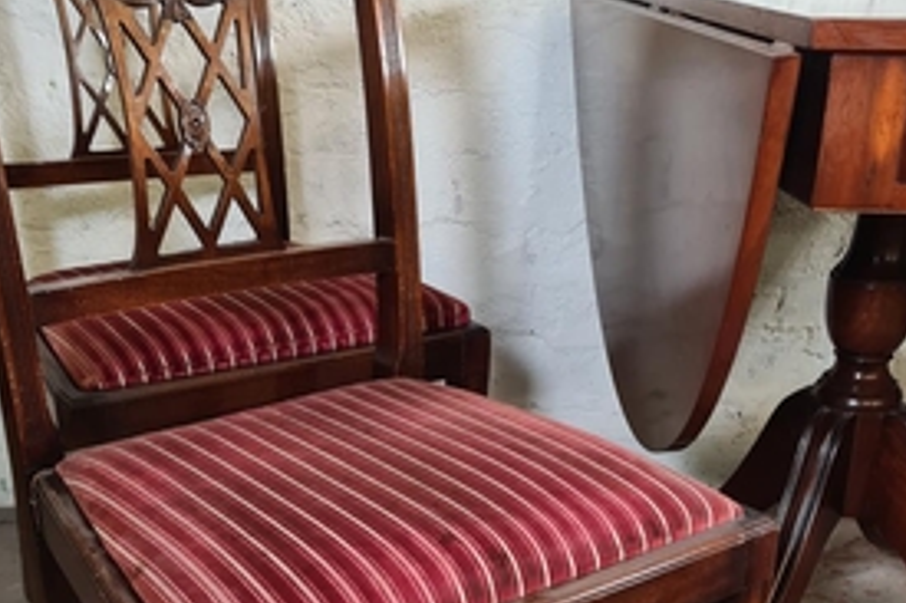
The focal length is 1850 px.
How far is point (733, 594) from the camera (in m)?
1.48
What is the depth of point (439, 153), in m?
2.36
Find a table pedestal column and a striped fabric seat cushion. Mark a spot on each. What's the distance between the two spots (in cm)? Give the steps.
Table pedestal column: at (858, 486), depth ~ 193.8 cm
Striped fabric seat cushion: at (364, 518), depth ~ 135.1 cm
Gap in the image plane ~ 49.4 cm
Depth gap = 193.8 - 135.1 = 58.7 cm
Total distance = sqrt(gap in the image plane**2 + depth gap**2) = sqrt(49.4**2 + 58.7**2) = 76.7 cm
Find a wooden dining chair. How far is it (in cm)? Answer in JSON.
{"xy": [314, 482], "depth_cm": 141.6}
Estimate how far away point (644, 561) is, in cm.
139.6
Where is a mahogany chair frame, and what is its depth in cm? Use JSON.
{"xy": [97, 581], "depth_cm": 136.7}
